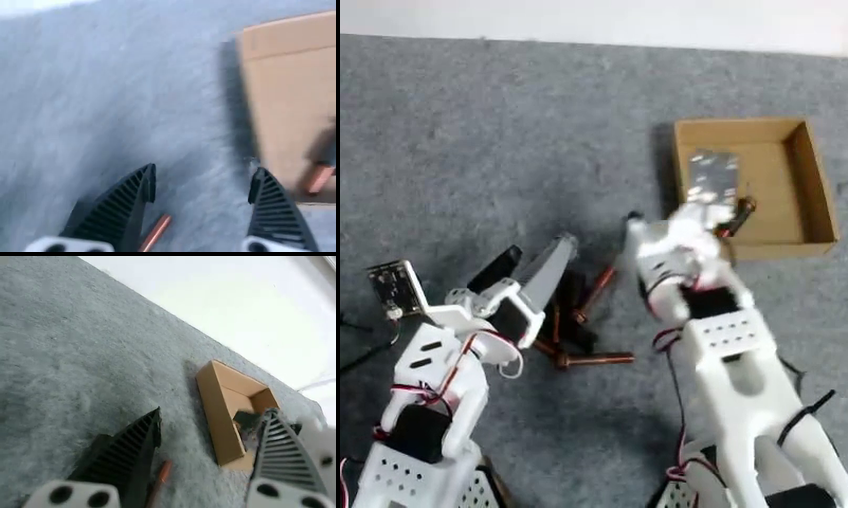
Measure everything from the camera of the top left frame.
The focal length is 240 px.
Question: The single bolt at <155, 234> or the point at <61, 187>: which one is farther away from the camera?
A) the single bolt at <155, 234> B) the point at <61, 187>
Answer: B

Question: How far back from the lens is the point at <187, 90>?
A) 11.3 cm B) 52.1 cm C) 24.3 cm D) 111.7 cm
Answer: C

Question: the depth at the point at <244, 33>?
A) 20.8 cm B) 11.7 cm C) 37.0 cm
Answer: A

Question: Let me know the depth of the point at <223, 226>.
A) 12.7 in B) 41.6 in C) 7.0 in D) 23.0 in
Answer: C

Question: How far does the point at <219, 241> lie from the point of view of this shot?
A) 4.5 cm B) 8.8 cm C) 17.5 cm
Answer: C

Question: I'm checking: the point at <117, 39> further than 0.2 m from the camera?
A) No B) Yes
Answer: B

